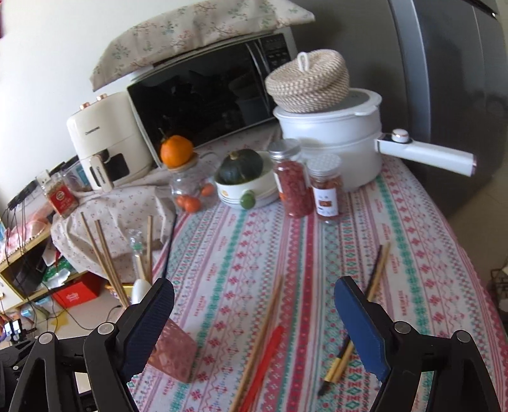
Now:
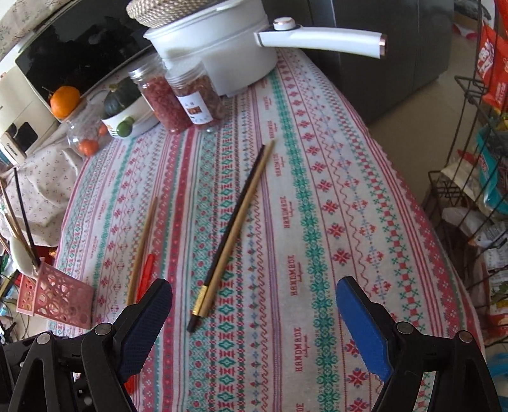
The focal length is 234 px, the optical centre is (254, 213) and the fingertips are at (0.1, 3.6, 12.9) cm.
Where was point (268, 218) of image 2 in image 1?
[390, 307]
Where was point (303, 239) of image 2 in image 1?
[416, 323]
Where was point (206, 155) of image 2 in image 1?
[330, 246]
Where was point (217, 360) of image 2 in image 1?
out of view
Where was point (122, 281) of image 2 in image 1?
[239, 346]
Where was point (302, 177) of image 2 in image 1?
[413, 275]
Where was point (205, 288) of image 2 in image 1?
[339, 360]
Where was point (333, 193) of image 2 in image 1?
[436, 289]
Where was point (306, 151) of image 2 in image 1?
[415, 254]
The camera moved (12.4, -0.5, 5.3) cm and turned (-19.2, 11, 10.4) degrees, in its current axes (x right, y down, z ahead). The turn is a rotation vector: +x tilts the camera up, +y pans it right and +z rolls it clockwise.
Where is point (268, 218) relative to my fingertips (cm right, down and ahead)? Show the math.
Same point in image 1: (390, 307)
Lens distortion: too large to triangulate
Depth ≈ 25.7 cm
Right of the camera = (x - centre x) * depth / focal length = (268 - 254) * 25.7 / 234 = 1.5 cm
Down from the camera = (y - centre y) * depth / focal length = (218 - 213) * 25.7 / 234 = 0.5 cm
Offset = (right, down, depth) - fingertips = (1.5, 0.5, 25.7) - (0.1, 3.6, 12.9) = (1.4, -3.1, 12.8) cm
Between the fingers? no
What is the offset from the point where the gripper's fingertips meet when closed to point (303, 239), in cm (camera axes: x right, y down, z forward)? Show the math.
Same point in image 1: (416, 323)
Lens distortion: too large to triangulate
Depth ≈ 23.3 cm
Right of the camera = (x - centre x) * depth / focal length = (303 - 254) * 23.3 / 234 = 4.9 cm
Down from the camera = (y - centre y) * depth / focal length = (239 - 213) * 23.3 / 234 = 2.6 cm
Offset = (right, down, depth) - fingertips = (4.9, 2.6, 23.3) - (0.1, 3.6, 12.9) = (4.8, -1.0, 10.4) cm
Between the fingers? no
